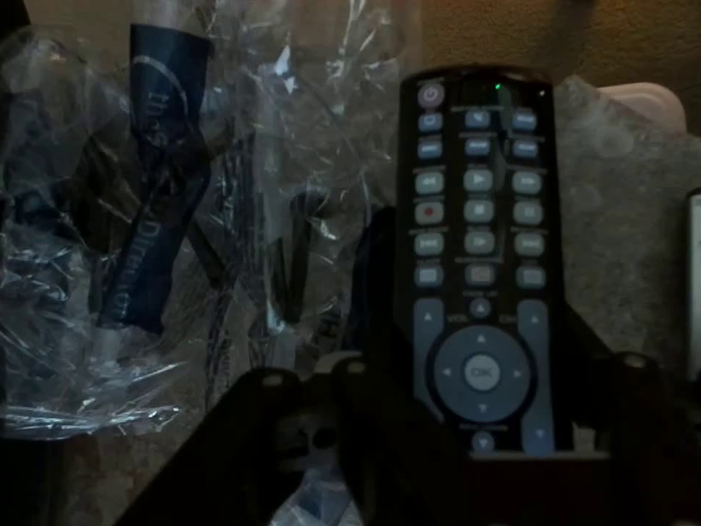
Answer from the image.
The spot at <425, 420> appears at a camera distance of 10 cm.
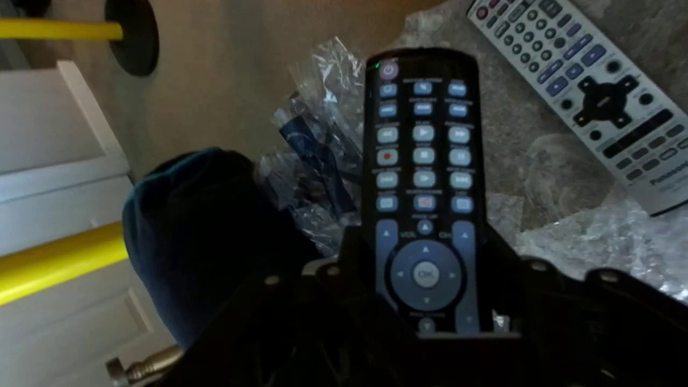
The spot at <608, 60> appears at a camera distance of 25 cm.
